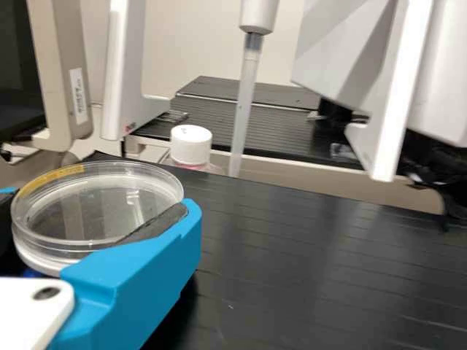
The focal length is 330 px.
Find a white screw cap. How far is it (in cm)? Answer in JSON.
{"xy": [190, 144], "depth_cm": 30.3}
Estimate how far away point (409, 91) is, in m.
0.304
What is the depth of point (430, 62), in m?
0.315
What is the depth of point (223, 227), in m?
0.227
